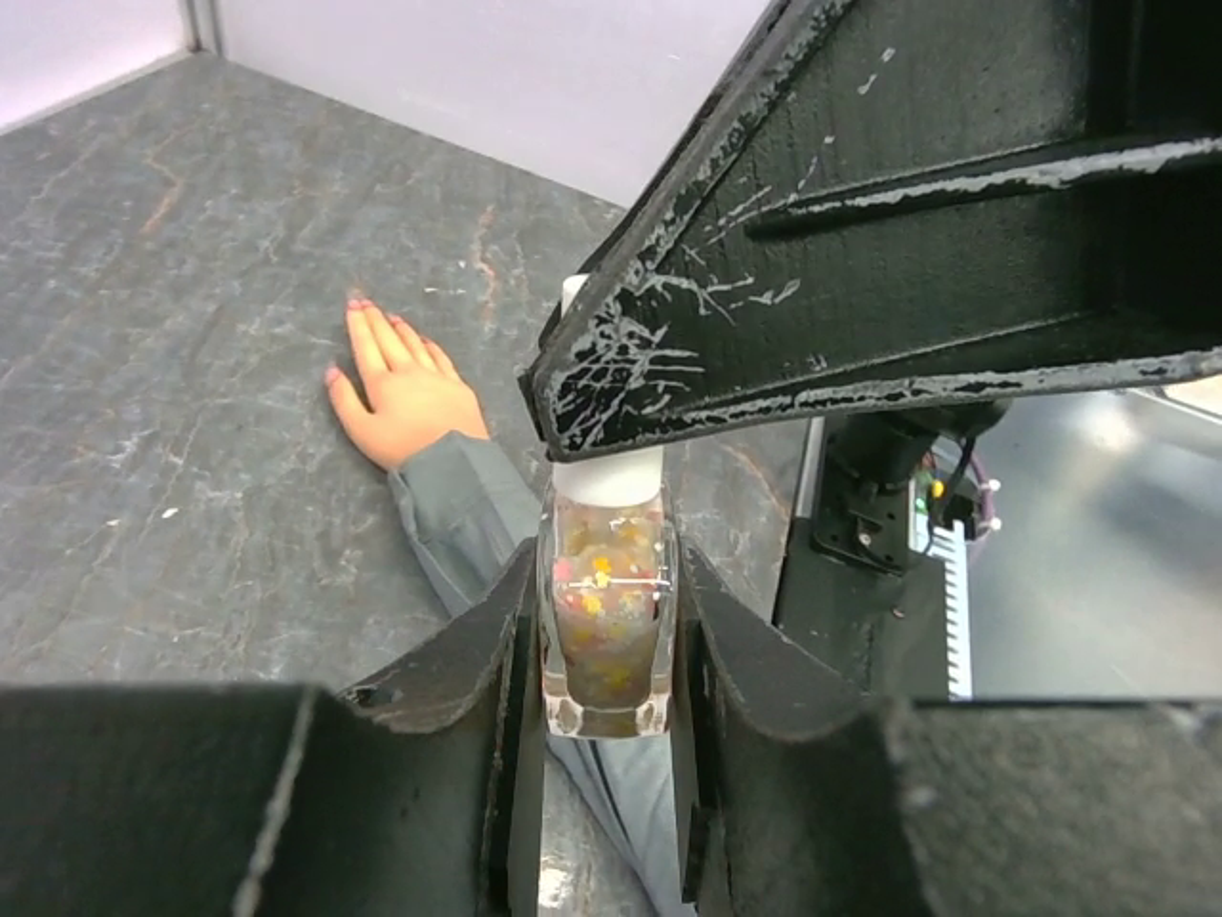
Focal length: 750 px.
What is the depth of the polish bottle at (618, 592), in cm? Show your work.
True size ≈ 2.0 cm
Opposite edges: (538, 595), (674, 591)
Apparent size = √((674 − 538)² + (595 − 591)²) = 136 px
Distance = focal length × true size / apparent size = 750 × 2.0 / 136 = 11.0 cm
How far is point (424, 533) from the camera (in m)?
0.427
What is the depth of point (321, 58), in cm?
79.5
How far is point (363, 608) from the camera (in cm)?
41.2
